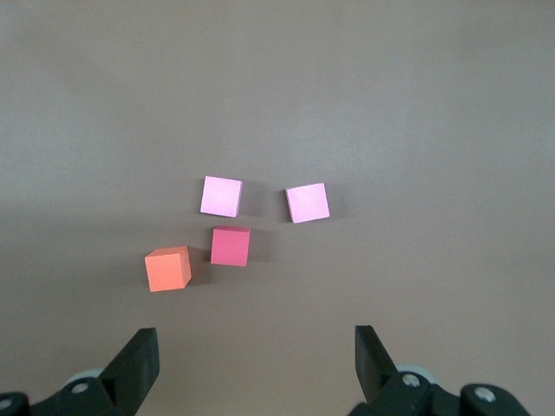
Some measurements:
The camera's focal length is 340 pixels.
**Question:** Is the small matte light pink cube seen at (307, 201)'s center x pixel coordinate greater than the orange block seen at (168, 264)'s?
**Answer:** yes

**Question:** If a curtain were drawn across the photo starting from the left edge, would the orange block seen at (168, 264) be hidden before the centre is?
**Answer:** yes

**Question:** To approach the small matte light pink cube seen at (307, 201) from its side facing away from the gripper, should you come in from the left or right, in the camera's view?
**Answer:** right

